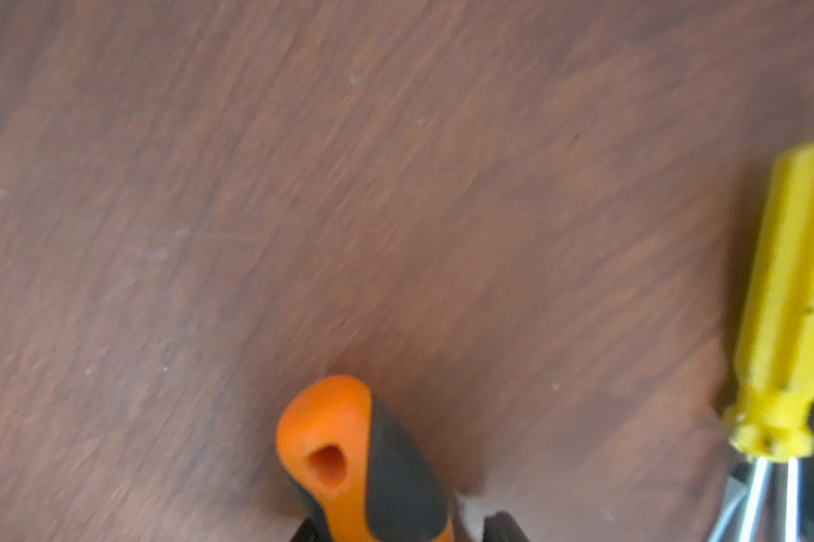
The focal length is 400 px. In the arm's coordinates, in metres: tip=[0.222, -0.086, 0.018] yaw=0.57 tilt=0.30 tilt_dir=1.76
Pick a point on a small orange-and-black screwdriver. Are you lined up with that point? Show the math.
Small orange-and-black screwdriver: at (373, 491)
Where the gripper would land: (411, 525)
Offset right in the image: about -0.009 m
Offset up in the image: about 0.021 m
Image right, in the arm's axes = (cos(yaw), sin(yaw)) = (cos(0.57), sin(0.57)) = (0.842, 0.540)
Image up, in the arm's axes = (-sin(yaw), cos(yaw)) = (-0.540, 0.842)
Move = offset right * image right + offset up * image up = -0.009 * (0.842, 0.540) + 0.021 * (-0.540, 0.842) = (-0.019, 0.013) m
New position = tip + move = (0.222, -0.086) + (-0.019, 0.013) = (0.203, -0.073) m
Length of the move = sqrt((-0.019)^2 + 0.013^2) = 0.023 m
Lined up (within 0.02 m)? 0.023 >= 0.02, so no
